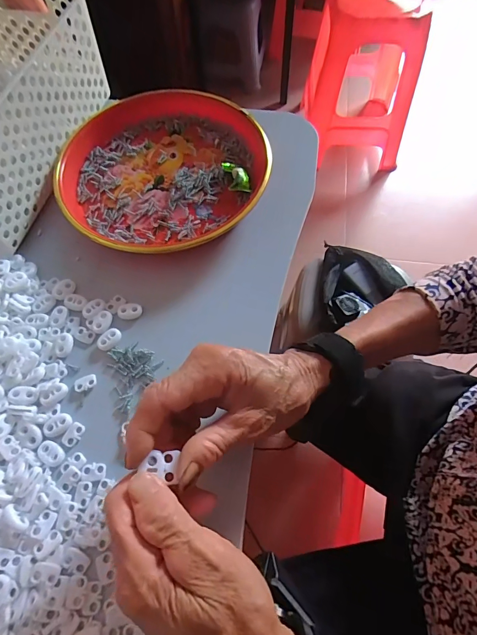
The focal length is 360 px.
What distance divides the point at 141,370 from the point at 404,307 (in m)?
0.226

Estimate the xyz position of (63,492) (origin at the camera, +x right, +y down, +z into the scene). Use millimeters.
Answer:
(-130, 129, 269)

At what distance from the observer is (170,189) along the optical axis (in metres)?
0.392

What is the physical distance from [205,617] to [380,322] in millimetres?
223

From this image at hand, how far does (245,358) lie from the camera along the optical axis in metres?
0.231

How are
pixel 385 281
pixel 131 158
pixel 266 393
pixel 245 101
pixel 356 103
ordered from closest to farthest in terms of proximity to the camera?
pixel 266 393 < pixel 131 158 < pixel 385 281 < pixel 356 103 < pixel 245 101

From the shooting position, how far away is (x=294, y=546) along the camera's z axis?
889 mm

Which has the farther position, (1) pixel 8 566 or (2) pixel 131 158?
(2) pixel 131 158

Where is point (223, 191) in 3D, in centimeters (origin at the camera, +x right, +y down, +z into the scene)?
(-1.5, -13.2, 38.3)

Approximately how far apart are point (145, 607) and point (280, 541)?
852 mm

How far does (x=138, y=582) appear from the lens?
0.559 ft

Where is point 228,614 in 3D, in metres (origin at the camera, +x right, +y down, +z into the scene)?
(-0.004, 0.136, 0.166)

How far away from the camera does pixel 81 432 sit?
292 millimetres

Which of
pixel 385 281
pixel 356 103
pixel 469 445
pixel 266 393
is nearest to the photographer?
pixel 266 393

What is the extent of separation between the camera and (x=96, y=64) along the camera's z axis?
1.380 ft

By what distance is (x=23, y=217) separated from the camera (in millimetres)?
365

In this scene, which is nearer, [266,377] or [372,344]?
[266,377]

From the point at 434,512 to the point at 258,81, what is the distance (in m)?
1.904

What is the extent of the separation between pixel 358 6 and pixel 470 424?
3.697ft

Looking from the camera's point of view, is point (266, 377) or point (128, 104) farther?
point (128, 104)

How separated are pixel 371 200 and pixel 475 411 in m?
1.135

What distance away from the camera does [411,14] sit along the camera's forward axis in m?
0.994

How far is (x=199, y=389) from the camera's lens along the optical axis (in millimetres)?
215
